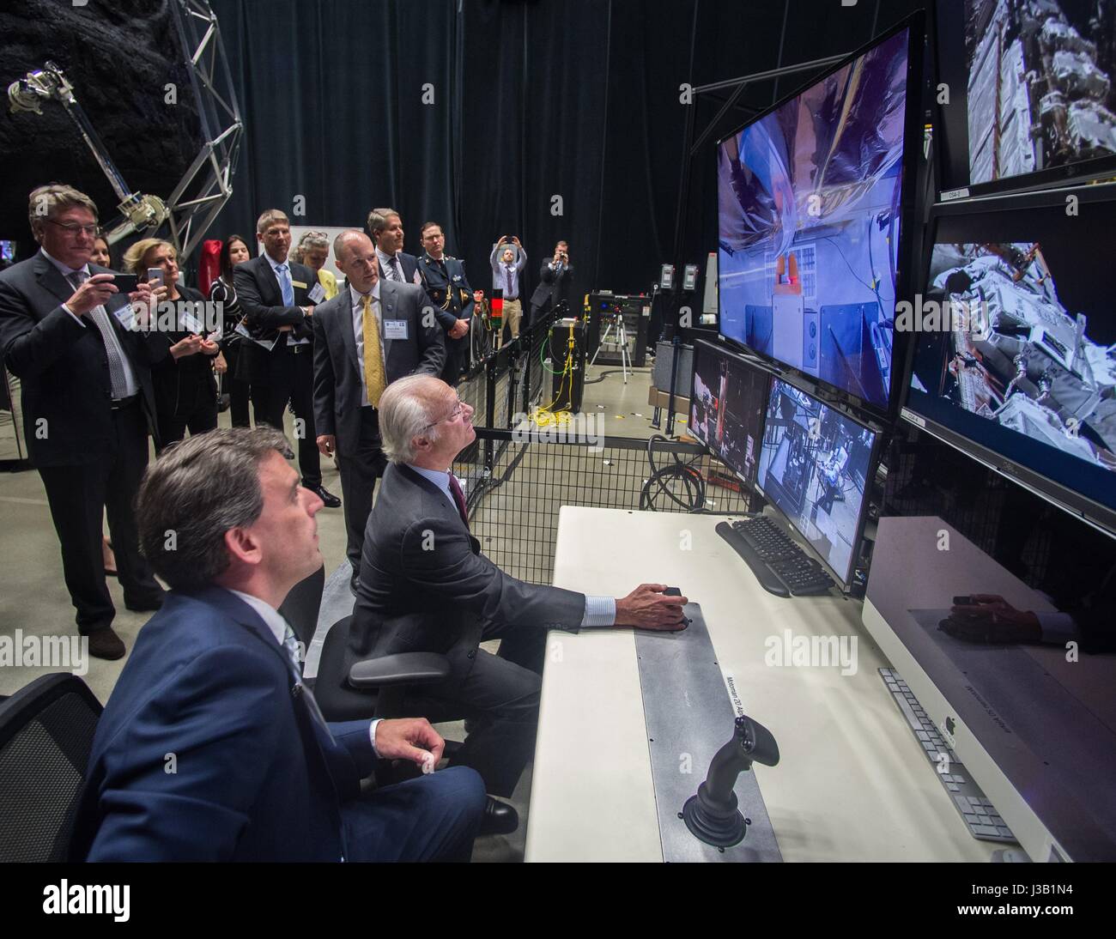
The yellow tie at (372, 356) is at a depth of 3.5 m.
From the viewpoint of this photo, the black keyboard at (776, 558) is 2.3 m away.
